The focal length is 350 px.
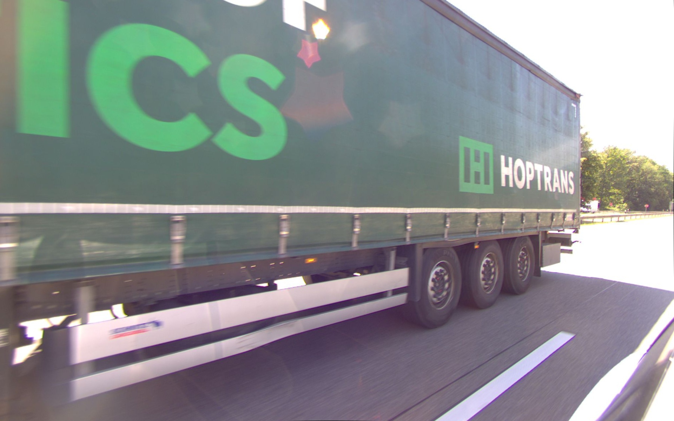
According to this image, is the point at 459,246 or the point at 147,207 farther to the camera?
the point at 459,246

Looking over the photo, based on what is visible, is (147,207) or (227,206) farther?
(227,206)

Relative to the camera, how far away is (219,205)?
2290 mm

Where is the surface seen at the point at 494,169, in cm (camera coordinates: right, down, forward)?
(233, -51, 500)

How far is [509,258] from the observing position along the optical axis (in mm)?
5868

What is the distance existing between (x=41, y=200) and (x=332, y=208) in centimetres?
187

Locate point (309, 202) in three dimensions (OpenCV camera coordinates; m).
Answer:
(-0.18, -0.03, 2.76)

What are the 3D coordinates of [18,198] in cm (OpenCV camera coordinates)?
(-151, -4, 168)

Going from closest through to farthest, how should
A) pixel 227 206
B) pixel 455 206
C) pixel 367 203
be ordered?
pixel 227 206, pixel 367 203, pixel 455 206

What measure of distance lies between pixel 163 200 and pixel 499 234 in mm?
4719

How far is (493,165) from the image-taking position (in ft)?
16.3

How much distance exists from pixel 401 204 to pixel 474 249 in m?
2.16

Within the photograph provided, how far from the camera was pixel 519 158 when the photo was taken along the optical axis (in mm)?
5643

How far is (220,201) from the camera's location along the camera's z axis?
2.30 m

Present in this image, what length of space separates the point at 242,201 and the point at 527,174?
5.23 meters

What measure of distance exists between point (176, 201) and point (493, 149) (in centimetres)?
440

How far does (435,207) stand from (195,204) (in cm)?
271

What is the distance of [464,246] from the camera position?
564 centimetres

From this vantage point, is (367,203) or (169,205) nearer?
(169,205)

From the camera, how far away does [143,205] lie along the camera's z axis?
196cm

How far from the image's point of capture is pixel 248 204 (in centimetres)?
244

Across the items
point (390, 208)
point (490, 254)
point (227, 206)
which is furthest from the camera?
point (490, 254)

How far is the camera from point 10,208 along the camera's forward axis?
166 centimetres
